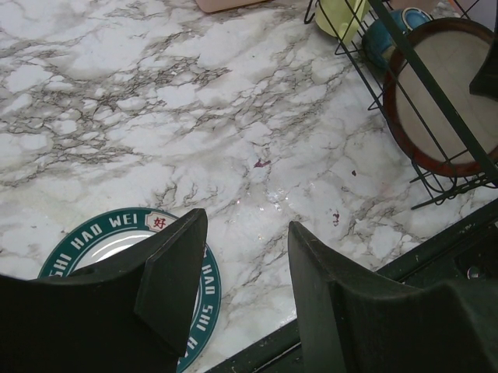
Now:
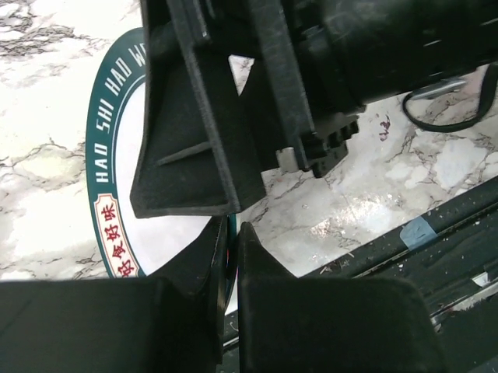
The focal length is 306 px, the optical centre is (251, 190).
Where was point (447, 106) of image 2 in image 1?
[373, 205]
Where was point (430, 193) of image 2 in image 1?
[370, 261]
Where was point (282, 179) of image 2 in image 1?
[270, 251]
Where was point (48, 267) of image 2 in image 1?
hidden
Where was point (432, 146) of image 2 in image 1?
[367, 230]
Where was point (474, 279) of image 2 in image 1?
hidden
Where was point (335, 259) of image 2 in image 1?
hidden
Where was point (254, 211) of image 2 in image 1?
[252, 274]
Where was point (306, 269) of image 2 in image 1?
[289, 318]
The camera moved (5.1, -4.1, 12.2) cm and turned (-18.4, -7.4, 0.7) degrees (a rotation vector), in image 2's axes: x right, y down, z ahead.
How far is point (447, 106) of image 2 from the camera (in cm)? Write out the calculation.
In image 1: (373, 205)
Lens distortion: small
With the camera's turn undone = (373, 205) rotated by (18.4, 7.4, -0.7) degrees = (427, 100)
Shift in x = 427 - 447 = -20 px
Pixels from centre = 427 - 251 = 176 px
Depth = (focal length * move right - pixels from centre * move ahead) / shift = (306 * 5.1 - 176 * 12.2) / (-20) = (1560.6 - 2147.2) / (-20) = -586.6 / (-20) = 29.3 cm
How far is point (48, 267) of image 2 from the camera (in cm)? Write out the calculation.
In image 1: hidden, so can't triangulate
Estimated depth: about 26.9 cm
